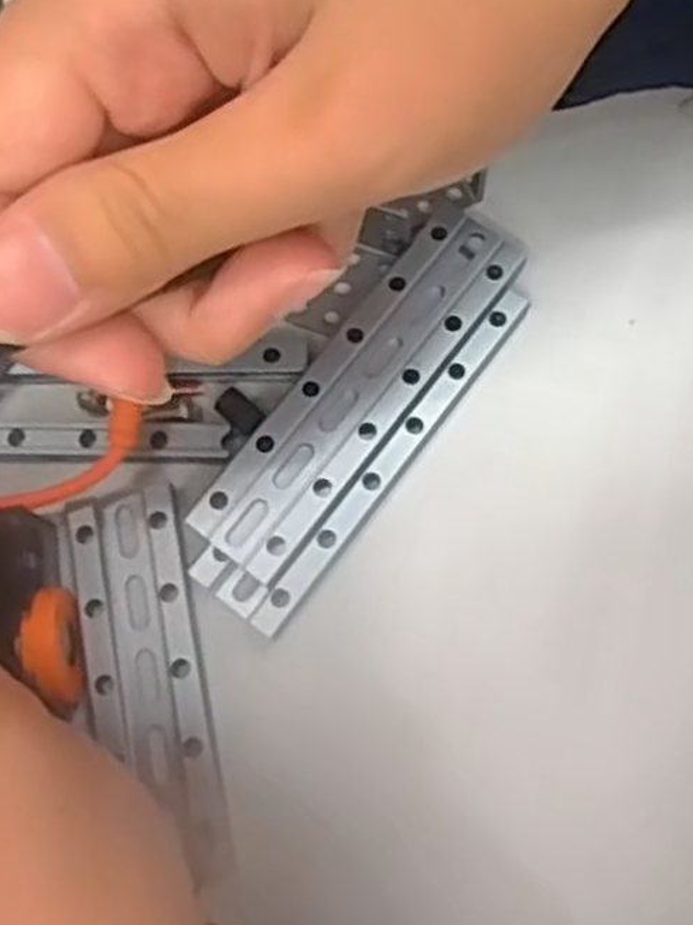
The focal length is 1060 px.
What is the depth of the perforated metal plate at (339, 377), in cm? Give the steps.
Edges: (488, 224), (207, 577)
Physical size ≈ 10.3 cm
Size in pixels = sqrt((488 - 207)^2 + (577 - 224)^2) = 451 px
Depth = focal length * physical size / size in pixels = 1060 * 10.3 / 451 = 24.2 cm
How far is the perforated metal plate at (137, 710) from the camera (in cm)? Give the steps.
Edges: (137, 487), (207, 891)
Physical size ≈ 8.6 cm
Size in pixels = sqrt((207 - 137)^2 + (891 - 487)^2) = 410 px
Depth = focal length * physical size / size in pixels = 1060 * 8.6 / 410 = 22.2 cm
